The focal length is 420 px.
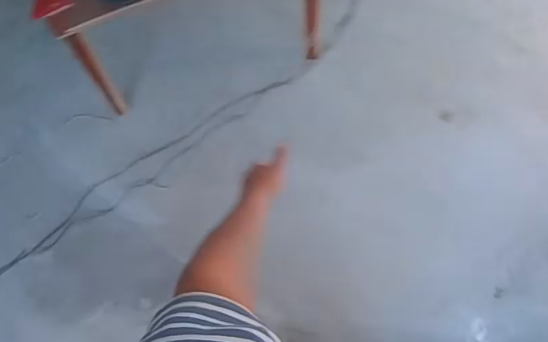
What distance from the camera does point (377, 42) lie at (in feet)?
5.398

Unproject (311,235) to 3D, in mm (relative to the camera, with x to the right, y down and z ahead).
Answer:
(126, 218, 1391)

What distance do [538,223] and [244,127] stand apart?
1.165m

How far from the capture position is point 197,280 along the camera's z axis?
39.9 centimetres

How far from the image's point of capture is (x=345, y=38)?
5.416ft

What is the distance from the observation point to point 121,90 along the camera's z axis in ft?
5.169

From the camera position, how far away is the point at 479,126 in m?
1.510

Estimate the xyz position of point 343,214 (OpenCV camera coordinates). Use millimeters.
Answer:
(240, 149, 1414)

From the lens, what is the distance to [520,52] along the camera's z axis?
1.645m

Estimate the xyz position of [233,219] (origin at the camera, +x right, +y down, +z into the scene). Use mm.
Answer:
(-52, 61, 532)

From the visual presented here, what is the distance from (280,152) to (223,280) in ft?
1.057

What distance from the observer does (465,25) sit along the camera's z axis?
1.730m

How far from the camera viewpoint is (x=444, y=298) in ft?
4.235

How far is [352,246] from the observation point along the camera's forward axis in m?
1.366

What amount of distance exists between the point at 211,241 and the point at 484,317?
1178 millimetres
